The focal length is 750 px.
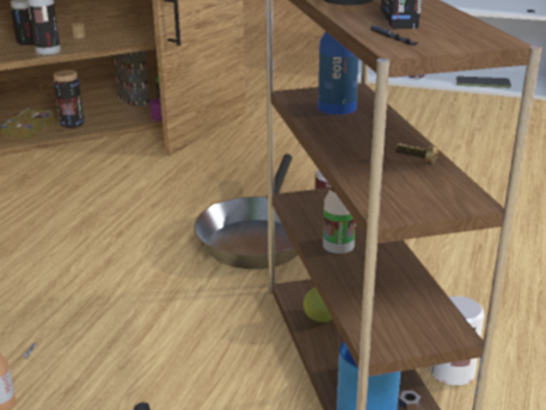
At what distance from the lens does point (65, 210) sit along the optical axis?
5.363 ft

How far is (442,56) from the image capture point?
2.338 ft

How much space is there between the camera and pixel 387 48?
734 mm

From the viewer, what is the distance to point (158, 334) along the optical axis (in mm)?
1241

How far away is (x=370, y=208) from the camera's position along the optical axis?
76.6 cm

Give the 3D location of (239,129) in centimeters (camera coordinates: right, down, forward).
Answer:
(-9.1, -20.4, 204.7)

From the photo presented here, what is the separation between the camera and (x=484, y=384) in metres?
0.917

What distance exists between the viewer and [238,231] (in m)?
1.540

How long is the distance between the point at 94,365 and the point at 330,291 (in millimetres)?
417

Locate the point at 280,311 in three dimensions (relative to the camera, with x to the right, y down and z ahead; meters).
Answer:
(0.012, 0.184, 1.296)

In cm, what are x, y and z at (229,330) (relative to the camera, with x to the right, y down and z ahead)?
(-7.2, 20.9, 124.8)

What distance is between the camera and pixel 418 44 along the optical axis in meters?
0.744

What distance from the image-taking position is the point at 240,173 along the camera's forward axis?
5.891 feet
